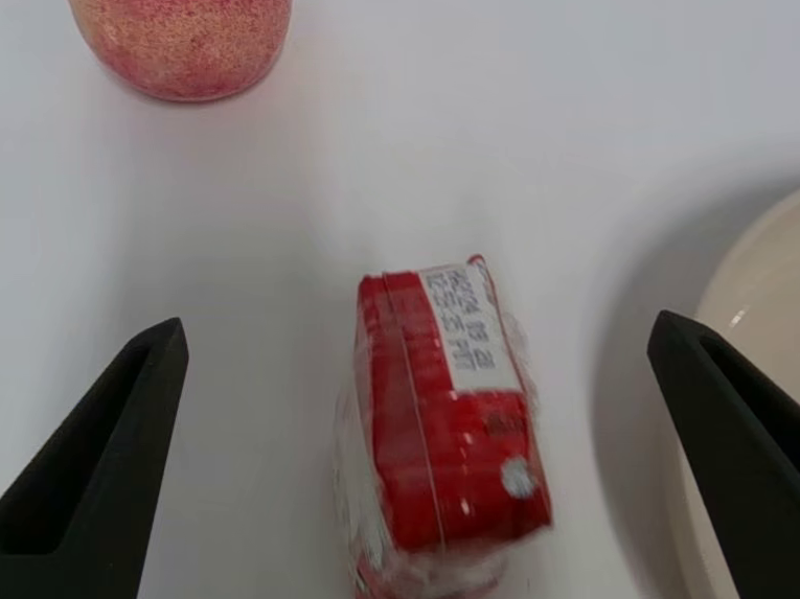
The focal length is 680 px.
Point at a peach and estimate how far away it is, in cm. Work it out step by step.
Pixel: (185, 38)
Opposite edges: (87, 42), (281, 42)
Span in the image = 281 − 87 = 194 px
Physical span ≈ 6.5 cm
Distance = focal length × physical span ÷ span in the image = 680 × 6.5 ÷ 194 = 22.8 cm
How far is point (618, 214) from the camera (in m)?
0.23
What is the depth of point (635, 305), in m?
0.22
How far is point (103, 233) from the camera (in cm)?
22.8
